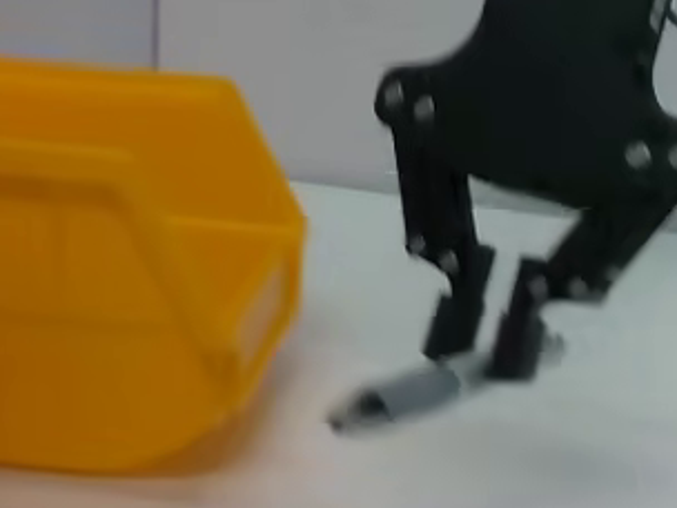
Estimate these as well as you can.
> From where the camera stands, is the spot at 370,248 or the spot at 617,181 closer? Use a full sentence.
Of the spot at 370,248 and the spot at 617,181, nearest the camera position is the spot at 617,181.
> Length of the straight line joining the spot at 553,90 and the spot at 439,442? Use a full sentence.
Between the spot at 553,90 and the spot at 439,442, the distance is 8.2 inches.
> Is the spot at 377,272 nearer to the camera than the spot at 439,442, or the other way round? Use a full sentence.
Out of the spot at 439,442 and the spot at 377,272, closest to the camera is the spot at 439,442.
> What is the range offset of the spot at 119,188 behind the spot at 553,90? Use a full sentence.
The depth of the spot at 119,188 minus the depth of the spot at 553,90 comes out to 3.3 inches.
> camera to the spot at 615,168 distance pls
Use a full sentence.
From the look of it, the spot at 615,168 is 13.5 inches from the camera.
